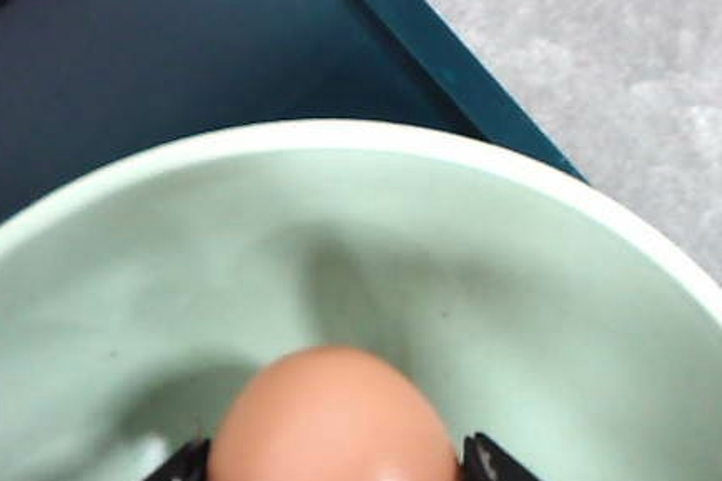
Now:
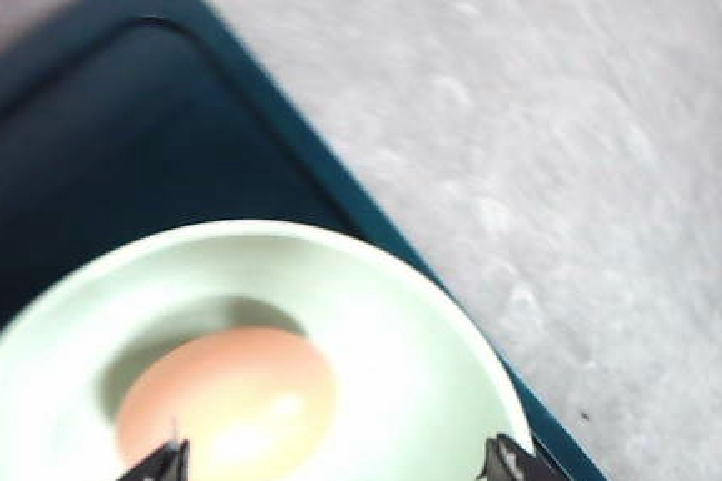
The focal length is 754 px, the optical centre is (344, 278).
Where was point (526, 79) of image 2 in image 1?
out of view
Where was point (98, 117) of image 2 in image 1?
[124, 9]
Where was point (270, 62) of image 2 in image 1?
out of view
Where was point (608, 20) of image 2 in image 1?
out of view
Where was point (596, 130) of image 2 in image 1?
out of view
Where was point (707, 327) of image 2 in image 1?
out of view
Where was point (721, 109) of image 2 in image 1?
out of view
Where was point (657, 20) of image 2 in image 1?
out of view
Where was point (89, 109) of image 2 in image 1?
out of view
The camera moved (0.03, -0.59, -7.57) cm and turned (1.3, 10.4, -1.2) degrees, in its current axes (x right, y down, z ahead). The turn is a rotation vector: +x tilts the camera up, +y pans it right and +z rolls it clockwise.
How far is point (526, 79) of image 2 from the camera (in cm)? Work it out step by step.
Same point in image 1: out of view, so can't triangulate
Depth ≈ 26.8 cm
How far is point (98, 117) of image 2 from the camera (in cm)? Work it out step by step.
Same point in image 1: (124, 9)
Lens distortion: small
Without the rotation = (124, 9) rotated by (-1.3, -10.4, 1.2) degrees = (-26, 3)
Shift in x = -26 − 98 = -124 px
Pixels from centre = -26 − 344 = -370 px
Depth = (focal length × move right − pixels from centre × move ahead) / shift = (754 × 0.03 − (-370) × (-7.57)) / (-124) = (22.62 − 2800.9) / (-124) = -2778.28 / (-124) = 22.4 cm
